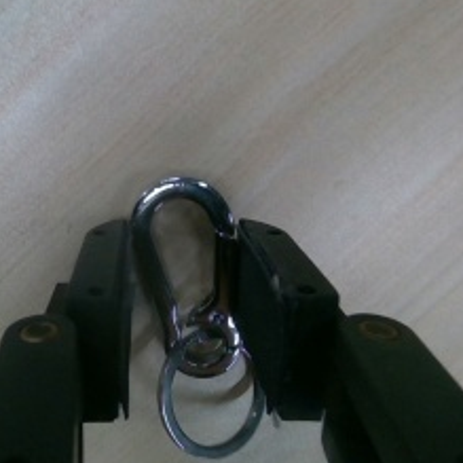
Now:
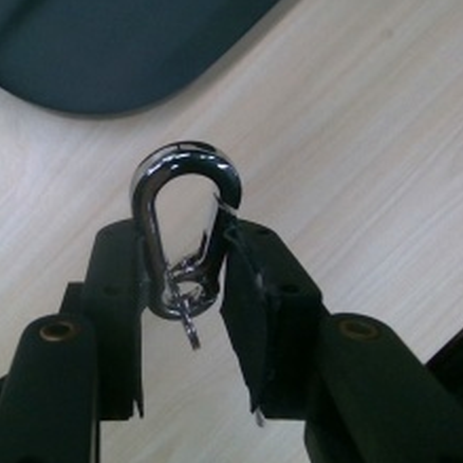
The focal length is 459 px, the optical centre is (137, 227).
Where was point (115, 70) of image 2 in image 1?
out of view
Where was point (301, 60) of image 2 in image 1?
out of view
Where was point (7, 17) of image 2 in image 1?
out of view
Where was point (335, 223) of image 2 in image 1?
out of view
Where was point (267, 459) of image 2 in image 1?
out of view
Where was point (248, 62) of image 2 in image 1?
out of view
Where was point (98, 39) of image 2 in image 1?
out of view
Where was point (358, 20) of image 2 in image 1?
out of view
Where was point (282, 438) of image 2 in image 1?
out of view
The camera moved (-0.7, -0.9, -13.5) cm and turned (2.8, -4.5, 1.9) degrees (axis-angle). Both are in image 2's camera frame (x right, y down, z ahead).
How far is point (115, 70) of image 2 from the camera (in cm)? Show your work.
Match in image 1: out of view, so can't triangulate
Estimated depth ≈ 22.9 cm
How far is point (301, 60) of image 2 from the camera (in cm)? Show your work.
Match in image 1: out of view, so can't triangulate
Estimated depth ≈ 23.3 cm
